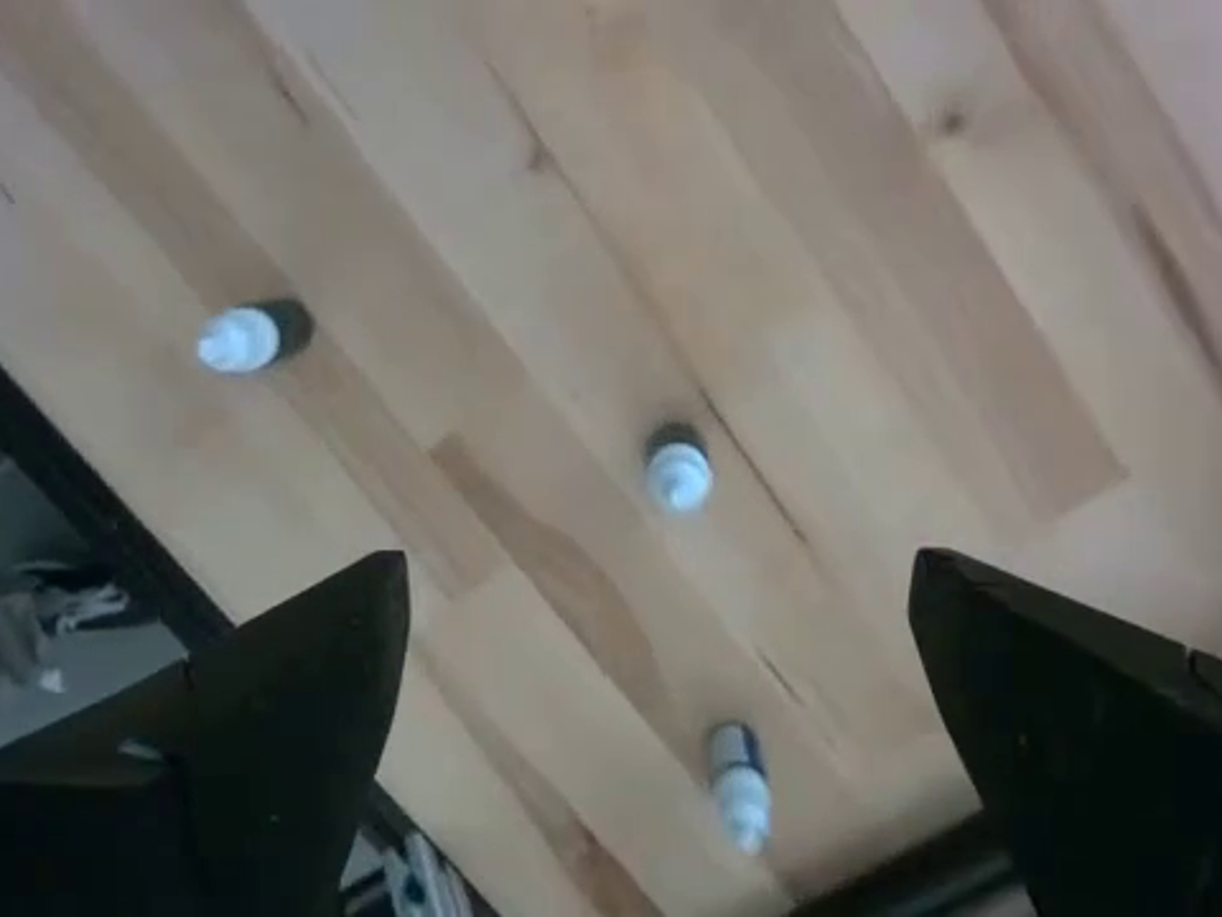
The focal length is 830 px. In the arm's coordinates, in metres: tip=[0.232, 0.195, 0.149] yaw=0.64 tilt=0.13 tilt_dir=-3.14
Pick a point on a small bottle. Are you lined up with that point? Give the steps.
Small bottle: at (739, 775)
Spot straight below the gripper: (690, 380)
Offset right in the picture ≈ 0.019 m
Offset up in the picture ≈ -0.123 m
Picture right, in the arm's axes = (cos(yaw), sin(yaw)) = (cos(0.64), sin(0.64)) = (0.802, 0.597)
Picture up, in the arm's axes = (-sin(yaw), cos(yaw)) = (-0.597, 0.802)
Move = offset right * picture right + offset up * picture up = 0.019 * (0.802, 0.597) + (-0.123) * (-0.597, 0.802) = (0.089, -0.087) m
Goal = tip + move = (0.232, 0.195) + (0.089, -0.087) = (0.321, 0.108) m
Distance to move = sqrt(0.089^2 + (-0.087)^2) = 0.124 m
Lined up (within 0.02 m)? 0.124 >= 0.02, so no
